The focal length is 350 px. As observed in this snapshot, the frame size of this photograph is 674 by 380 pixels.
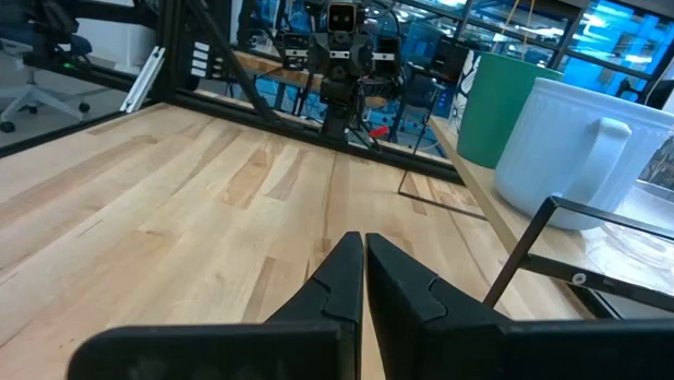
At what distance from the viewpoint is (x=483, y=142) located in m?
0.350

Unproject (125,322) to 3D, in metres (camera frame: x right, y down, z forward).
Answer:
(-0.154, 0.096, 0.257)

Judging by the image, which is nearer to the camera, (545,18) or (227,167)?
(227,167)

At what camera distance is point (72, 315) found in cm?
25.0

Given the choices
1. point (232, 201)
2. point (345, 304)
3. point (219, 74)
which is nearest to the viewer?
point (345, 304)

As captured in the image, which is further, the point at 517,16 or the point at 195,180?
the point at 517,16

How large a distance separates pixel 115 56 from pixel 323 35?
3.921 m

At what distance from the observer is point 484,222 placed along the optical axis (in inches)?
24.29

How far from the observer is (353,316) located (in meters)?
0.060

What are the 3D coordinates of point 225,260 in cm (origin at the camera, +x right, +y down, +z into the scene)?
(-10.9, 6.9, 34.7)

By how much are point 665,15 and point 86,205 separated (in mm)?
6156

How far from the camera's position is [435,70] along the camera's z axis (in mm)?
4066

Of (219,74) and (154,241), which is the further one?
(219,74)

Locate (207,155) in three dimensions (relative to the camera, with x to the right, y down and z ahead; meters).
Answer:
(-0.201, -0.054, 0.552)

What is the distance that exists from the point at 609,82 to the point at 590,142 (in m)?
5.690

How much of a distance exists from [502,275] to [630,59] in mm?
5836

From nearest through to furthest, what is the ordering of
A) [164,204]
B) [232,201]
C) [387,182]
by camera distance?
[164,204] → [232,201] → [387,182]

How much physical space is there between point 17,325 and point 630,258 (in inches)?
16.12

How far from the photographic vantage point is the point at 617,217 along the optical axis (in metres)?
0.192

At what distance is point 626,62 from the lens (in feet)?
14.621

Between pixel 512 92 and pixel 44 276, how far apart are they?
0.419 m

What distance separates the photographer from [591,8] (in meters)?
4.379

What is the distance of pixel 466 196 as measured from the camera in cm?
71.4
